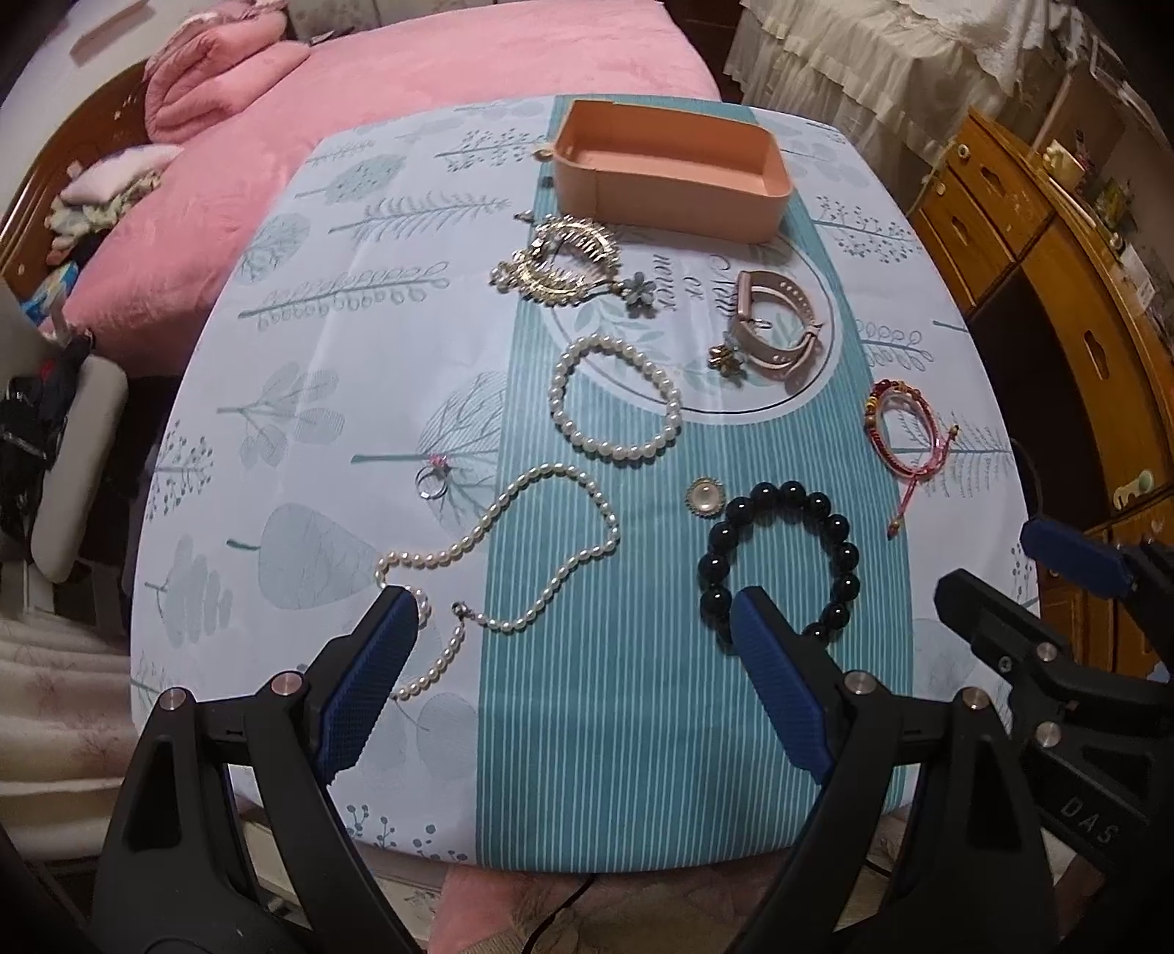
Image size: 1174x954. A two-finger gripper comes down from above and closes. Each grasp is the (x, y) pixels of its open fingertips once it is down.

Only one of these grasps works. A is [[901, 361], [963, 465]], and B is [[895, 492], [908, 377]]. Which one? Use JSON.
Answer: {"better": "B", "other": "slips"}

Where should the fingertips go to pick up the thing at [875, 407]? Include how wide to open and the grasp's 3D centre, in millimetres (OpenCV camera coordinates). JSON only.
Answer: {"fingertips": [[894, 371], [905, 496]], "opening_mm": 89, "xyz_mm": [203, -21, 228]}

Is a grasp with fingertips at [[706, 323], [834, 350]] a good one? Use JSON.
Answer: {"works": true}

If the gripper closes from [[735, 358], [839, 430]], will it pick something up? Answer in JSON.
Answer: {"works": false, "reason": "slips"}

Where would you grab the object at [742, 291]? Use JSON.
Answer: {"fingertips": [[710, 304], [827, 357]]}

